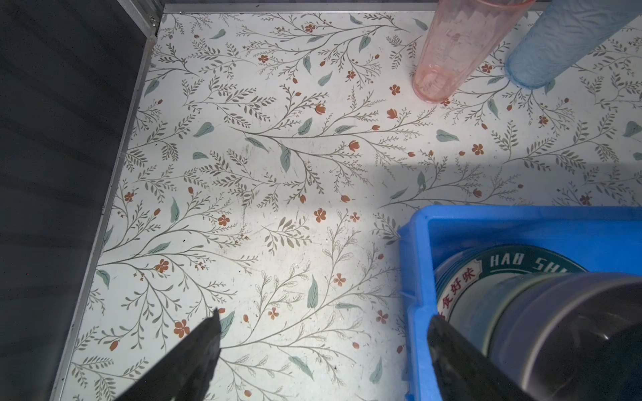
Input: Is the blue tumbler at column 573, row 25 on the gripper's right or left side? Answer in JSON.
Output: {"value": "right"}
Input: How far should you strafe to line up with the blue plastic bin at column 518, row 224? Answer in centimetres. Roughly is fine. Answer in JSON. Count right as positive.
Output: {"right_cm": 18}
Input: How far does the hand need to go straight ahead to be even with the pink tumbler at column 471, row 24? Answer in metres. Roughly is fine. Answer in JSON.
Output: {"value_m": 0.20}
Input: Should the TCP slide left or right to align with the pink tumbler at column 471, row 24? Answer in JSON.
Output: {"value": "right"}
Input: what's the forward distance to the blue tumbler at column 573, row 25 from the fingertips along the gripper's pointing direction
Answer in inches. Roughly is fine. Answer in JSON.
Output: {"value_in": 10}
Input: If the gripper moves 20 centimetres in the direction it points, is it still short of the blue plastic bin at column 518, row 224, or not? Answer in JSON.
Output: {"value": false}
